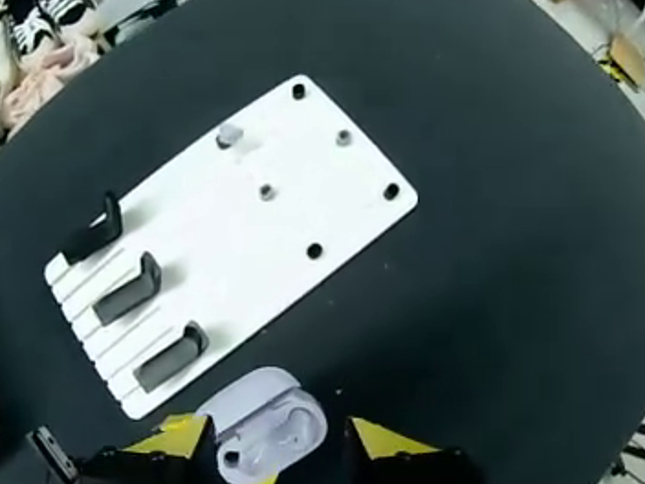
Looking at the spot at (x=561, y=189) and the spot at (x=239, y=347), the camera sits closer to the spot at (x=239, y=347).
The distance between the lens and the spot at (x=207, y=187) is 12.0 in.
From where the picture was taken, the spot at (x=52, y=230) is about 11.7 in away.
